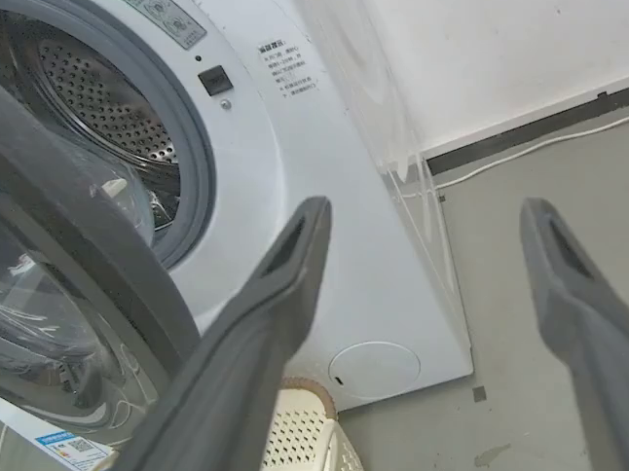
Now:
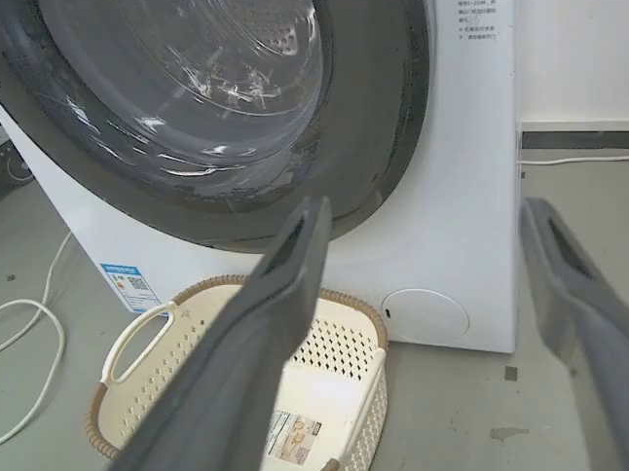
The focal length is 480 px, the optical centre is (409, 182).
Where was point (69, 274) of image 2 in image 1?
[16, 466]
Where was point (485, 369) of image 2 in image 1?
[452, 399]
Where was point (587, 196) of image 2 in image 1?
[504, 197]
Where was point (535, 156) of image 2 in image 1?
[446, 177]
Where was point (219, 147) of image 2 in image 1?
hidden
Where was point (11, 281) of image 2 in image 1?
out of view
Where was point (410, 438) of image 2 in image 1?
out of view
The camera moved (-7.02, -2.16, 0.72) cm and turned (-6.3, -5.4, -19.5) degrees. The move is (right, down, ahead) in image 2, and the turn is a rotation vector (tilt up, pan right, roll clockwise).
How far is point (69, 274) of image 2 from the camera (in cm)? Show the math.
In image 1: (16, 466)
Lens distortion: too large to triangulate
Estimated depth: about 91.6 cm
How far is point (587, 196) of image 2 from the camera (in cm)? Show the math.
In image 1: (504, 197)
Lens distortion: small
Corrected for the turn = (504, 197) rotated by (6.3, 5.4, 19.5) degrees = (549, 184)
Disparity in x = 549 - 587 = -38 px
Pixels from centre = 549 - 409 = 140 px
Depth = (focal length * move right - pixels from centre * move ahead) / disparity = (480 * (-7.02) - 140 * 0.72) / (-38) = (-3369.6 - 100.8) / (-38) = -3470.4 / (-38) = 91.3 cm
